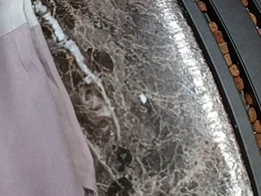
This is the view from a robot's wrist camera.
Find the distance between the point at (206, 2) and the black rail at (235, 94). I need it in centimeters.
Approximately 6.2 cm.
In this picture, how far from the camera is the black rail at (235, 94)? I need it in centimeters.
Approximately 13.7 cm.
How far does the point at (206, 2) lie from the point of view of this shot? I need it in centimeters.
Approximately 15.3 cm.
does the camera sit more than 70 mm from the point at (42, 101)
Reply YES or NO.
YES.
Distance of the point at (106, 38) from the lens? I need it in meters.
Approximately 0.150 m.
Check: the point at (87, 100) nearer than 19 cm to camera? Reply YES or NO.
YES.
